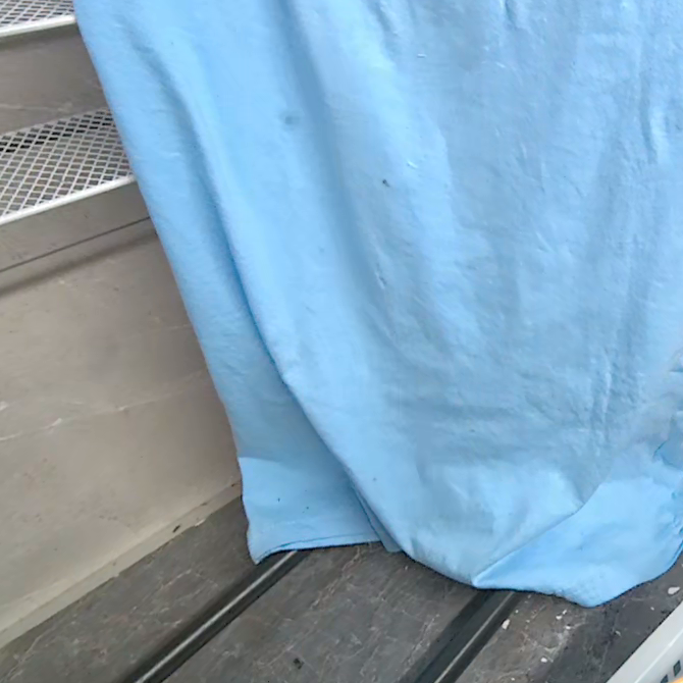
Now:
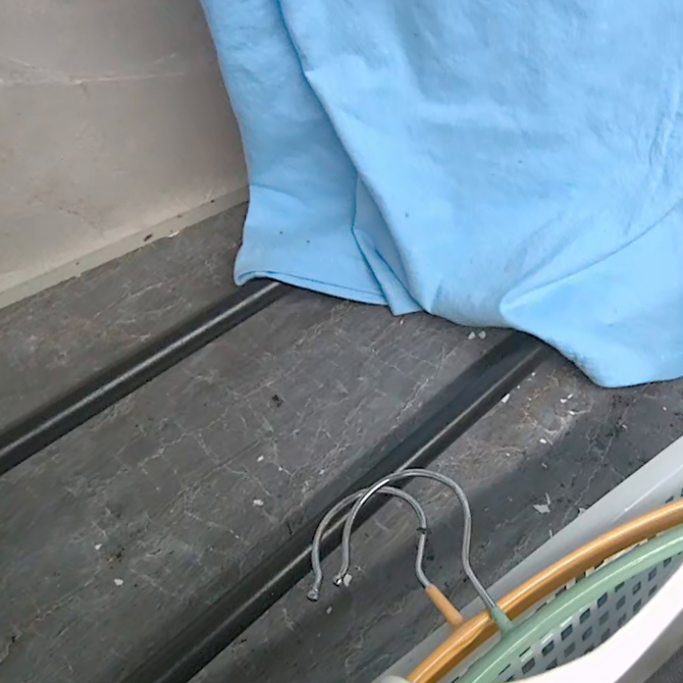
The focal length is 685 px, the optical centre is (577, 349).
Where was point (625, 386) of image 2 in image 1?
[609, 599]
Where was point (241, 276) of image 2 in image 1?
[257, 552]
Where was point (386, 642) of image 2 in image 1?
out of view
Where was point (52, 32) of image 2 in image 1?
[103, 374]
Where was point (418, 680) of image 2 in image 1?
out of view
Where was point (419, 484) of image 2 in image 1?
out of view
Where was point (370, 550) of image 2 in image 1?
out of view
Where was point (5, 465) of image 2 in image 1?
out of view
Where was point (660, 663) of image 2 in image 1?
out of view
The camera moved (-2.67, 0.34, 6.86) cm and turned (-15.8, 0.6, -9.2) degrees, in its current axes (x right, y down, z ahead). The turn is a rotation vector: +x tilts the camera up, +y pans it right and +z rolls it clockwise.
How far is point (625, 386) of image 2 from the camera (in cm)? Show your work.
In image 1: (609, 599)
Lens distortion: small, but non-square pixels can throw off triangulation
Depth by eye ≈ 44.4 cm
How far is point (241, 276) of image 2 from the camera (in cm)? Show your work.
In image 1: (257, 552)
Lens distortion: small, but non-square pixels can throw off triangulation
Depth by eye ≈ 43.2 cm
